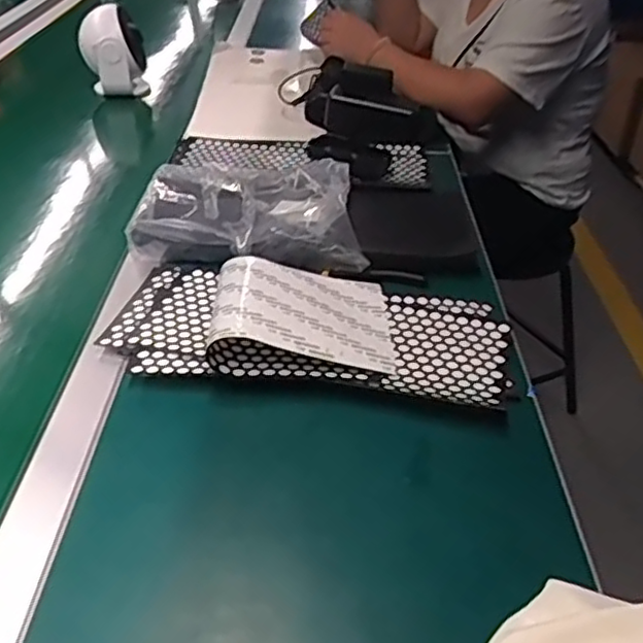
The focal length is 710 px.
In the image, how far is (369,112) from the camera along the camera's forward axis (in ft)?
3.254

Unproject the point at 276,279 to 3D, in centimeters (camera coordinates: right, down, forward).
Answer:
(-4.0, -3.8, 64.1)

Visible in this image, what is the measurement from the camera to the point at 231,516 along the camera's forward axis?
0.477 m

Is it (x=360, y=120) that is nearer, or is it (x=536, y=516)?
(x=536, y=516)

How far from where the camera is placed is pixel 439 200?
85.7 cm

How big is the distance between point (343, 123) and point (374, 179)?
0.594ft

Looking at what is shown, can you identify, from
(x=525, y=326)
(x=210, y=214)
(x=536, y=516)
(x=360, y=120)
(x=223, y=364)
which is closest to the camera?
(x=536, y=516)

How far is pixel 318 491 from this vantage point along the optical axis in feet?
1.600

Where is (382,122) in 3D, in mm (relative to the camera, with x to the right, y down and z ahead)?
(85, -275, 984)

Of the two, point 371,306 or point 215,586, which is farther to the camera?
point 371,306

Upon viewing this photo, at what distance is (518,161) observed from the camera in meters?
1.335

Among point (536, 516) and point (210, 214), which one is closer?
point (536, 516)

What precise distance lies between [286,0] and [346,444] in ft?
5.752

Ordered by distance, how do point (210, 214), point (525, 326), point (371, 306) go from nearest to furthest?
point (371, 306), point (210, 214), point (525, 326)

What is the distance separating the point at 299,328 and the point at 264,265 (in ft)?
0.325

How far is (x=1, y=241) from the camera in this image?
7.406 feet

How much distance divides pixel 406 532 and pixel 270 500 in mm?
95

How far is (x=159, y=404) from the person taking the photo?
1.823ft

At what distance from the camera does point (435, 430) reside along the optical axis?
53.3 cm

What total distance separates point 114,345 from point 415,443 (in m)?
0.273

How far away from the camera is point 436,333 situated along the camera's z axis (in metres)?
0.635

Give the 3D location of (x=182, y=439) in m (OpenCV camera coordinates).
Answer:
(-0.104, 0.088, 0.530)

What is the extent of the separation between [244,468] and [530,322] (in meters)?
1.287
